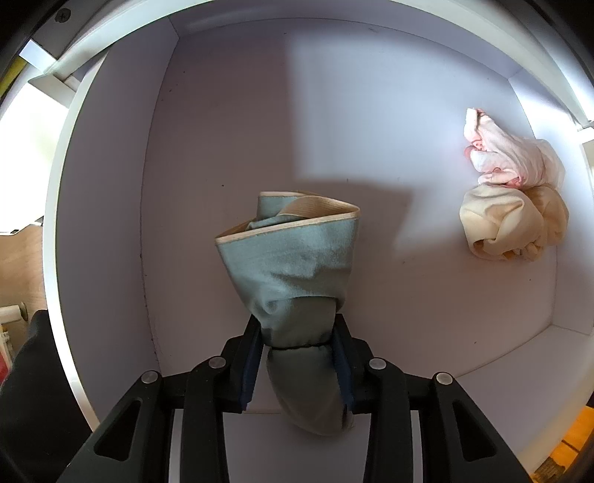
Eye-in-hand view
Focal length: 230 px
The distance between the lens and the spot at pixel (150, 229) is 0.150m.
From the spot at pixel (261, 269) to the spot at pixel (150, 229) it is 0.117m.
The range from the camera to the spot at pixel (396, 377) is 0.063m.
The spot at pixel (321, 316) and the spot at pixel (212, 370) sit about 0.051m from each other.
